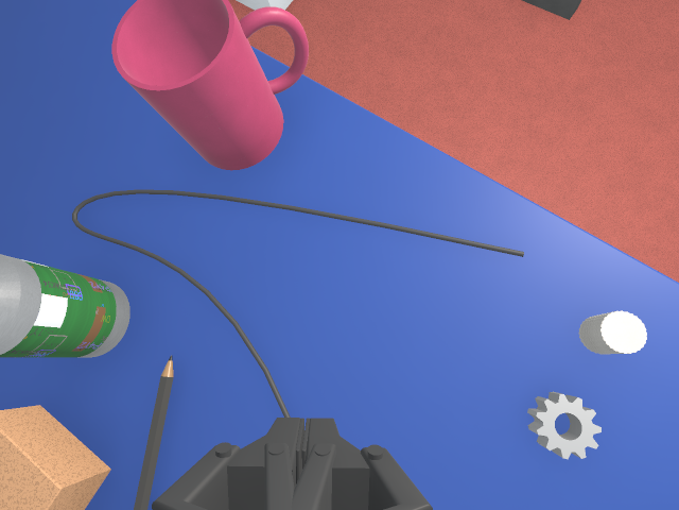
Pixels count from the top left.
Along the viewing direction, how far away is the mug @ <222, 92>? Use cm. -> 23.4 cm.
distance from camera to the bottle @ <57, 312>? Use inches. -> 9.1 in.
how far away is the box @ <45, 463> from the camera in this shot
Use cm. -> 23.7 cm.
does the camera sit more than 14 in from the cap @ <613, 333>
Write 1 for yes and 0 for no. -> 0
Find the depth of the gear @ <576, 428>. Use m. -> 0.225 m.
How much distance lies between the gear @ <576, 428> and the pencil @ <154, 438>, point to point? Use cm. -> 25.9 cm.
